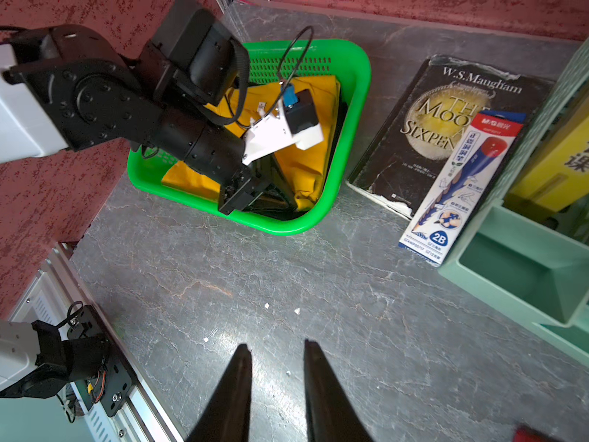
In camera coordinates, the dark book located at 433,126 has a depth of 14 inches.
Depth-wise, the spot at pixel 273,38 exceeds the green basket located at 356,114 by 8 inches.
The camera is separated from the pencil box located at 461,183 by 12 inches.
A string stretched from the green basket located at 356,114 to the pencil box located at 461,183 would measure 6 inches.
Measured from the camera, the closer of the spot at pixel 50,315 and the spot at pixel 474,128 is the spot at pixel 474,128.
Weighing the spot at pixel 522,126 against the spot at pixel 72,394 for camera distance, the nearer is the spot at pixel 522,126.
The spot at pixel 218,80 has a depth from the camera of 9 inches.
